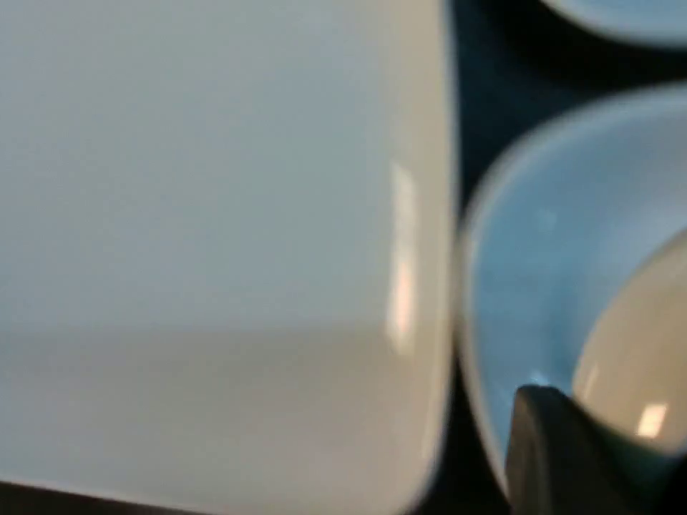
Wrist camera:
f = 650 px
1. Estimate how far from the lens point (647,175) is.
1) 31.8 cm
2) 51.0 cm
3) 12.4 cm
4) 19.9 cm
4
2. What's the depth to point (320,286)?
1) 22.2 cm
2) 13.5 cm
1
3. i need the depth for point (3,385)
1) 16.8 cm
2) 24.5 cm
2
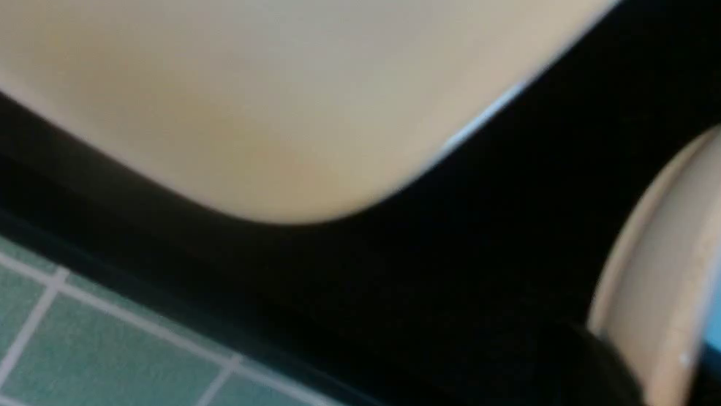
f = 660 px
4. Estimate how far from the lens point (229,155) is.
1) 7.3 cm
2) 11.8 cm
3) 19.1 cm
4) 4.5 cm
2
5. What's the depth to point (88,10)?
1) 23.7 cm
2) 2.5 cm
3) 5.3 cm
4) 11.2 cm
4
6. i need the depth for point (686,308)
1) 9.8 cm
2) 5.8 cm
1
